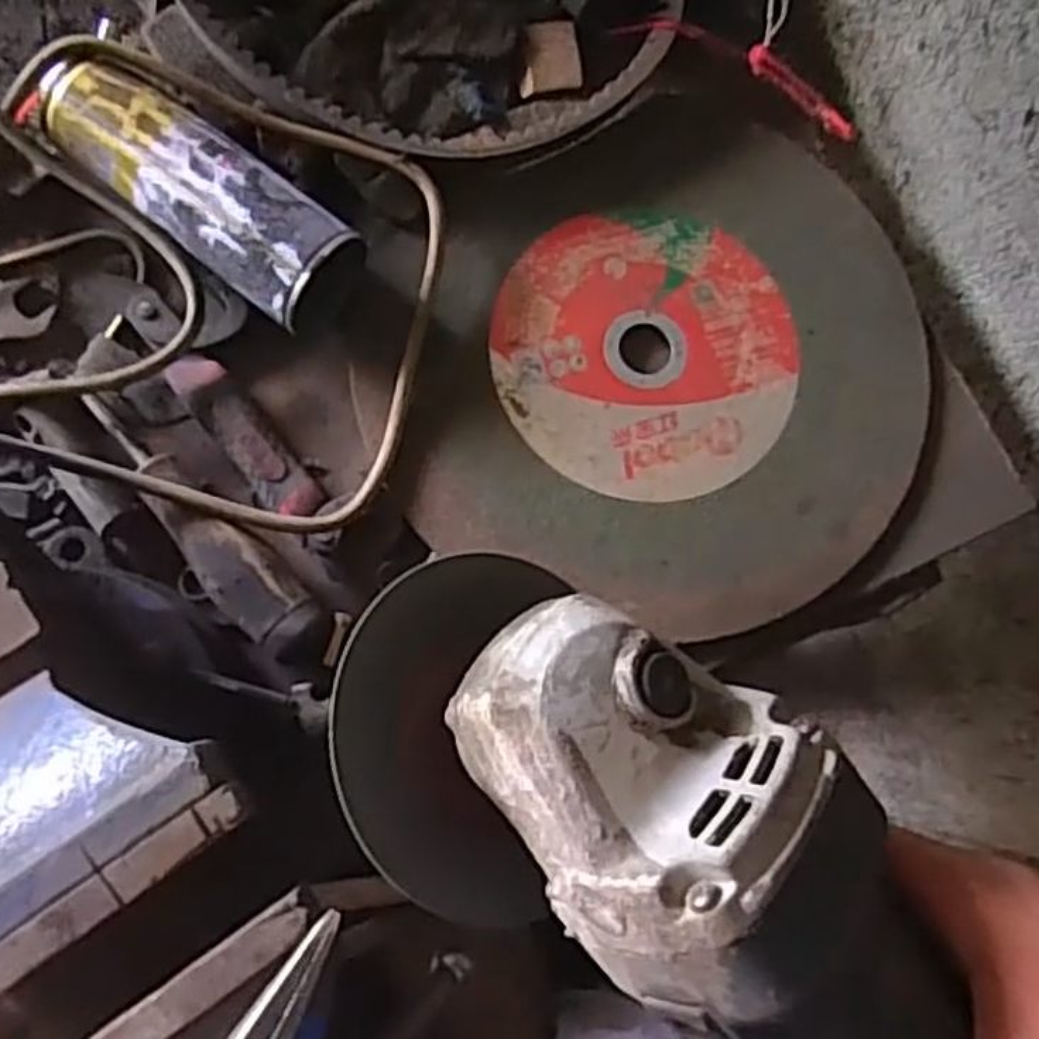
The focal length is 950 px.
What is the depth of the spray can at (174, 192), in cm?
42.7
